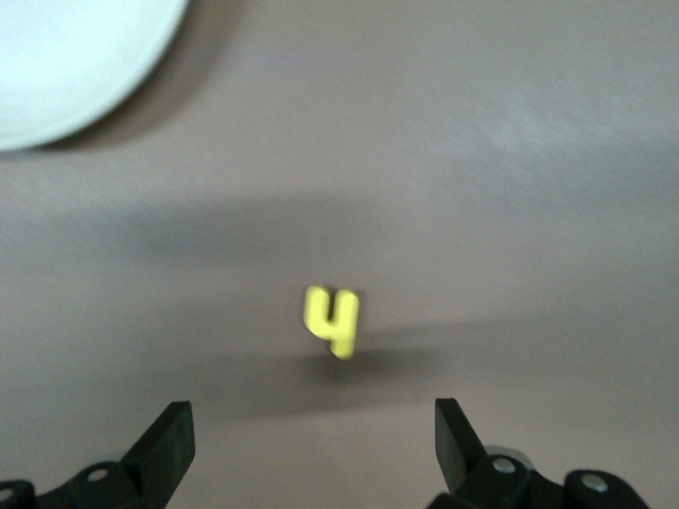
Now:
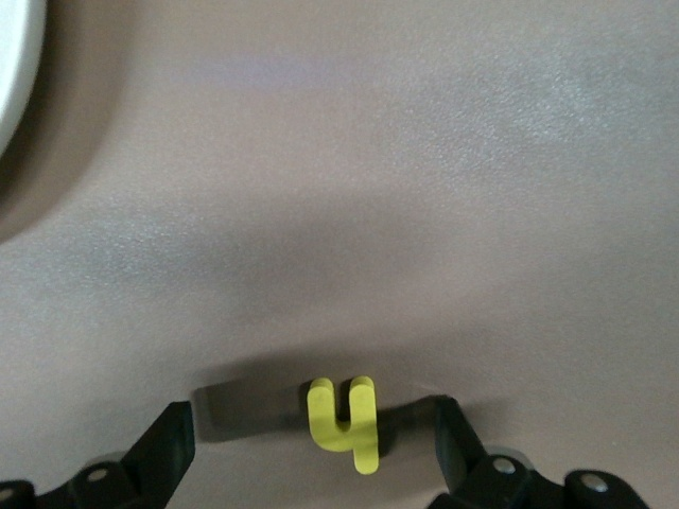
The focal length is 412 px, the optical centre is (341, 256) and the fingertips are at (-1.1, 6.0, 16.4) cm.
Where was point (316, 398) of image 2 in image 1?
[314, 295]
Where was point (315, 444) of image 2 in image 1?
[306, 331]
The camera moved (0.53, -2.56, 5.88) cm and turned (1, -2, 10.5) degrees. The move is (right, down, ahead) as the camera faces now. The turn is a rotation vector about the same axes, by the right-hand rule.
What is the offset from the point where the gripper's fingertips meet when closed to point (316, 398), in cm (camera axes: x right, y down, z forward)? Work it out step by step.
Match in image 1: (314, 295)
Lens distortion: small
Corrected for the turn = (314, 295) rotated by (-1, 2, -10.5) degrees = (337, 305)
Shift in y = 305 - 398 = -93 px
Pixels from centre = 305 - 256 = 49 px
Depth = (focal length * move down - pixels from centre * move ahead) / shift = (412 * (-2.56) - 49 * 5.88) / (-93) = (-1054.72 - 288.12) / (-93) = -1342.84 / (-93) = 14.4 cm
Right of the camera = (x - centre x) * depth / focal length = (316 - 341) * 14.4 / 412 = -0.9 cm
Down from the camera = (y - centre y) * depth / focal length = (398 - 256) * 14.4 / 412 = 5.0 cm
From the fingertips = (right, down, depth) - fingertips = (-0.9, 5.0, 14.4) - (-1.1, 6.0, 16.4) = (0.2, -1.0, -2.0) cm
Would closing now pinch that exact spot? maybe
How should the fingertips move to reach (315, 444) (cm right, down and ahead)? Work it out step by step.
Match in image 1: (306, 331)
Lens distortion: small
Corrected for the turn = (306, 331) rotated by (-1, 2, -10.5) degrees = (335, 342)
Shift in y = 342 - 444 = -102 px
Pixels from centre = 342 - 256 = 86 px
Depth = (focal length * move down - pixels from centre * move ahead) / shift = (412 * (-2.56) - 86 * 5.88) / (-102) = (-1054.72 - 505.68) / (-102) = -1560.4 / (-102) = 15.3 cm
Right of the camera = (x - centre x) * depth / focal length = (315 - 341) * 15.3 / 412 = -1.0 cm
Down from the camera = (y - centre y) * depth / focal length = (444 - 256) * 15.3 / 412 = 7.0 cm
From the fingertips = (right, down, depth) - fingertips = (-1.0, 7.0, 15.3) - (-1.1, 6.0, 16.4) = (0.1, 1.0, -1.1) cm
Would closing now pinch that exact spot? yes
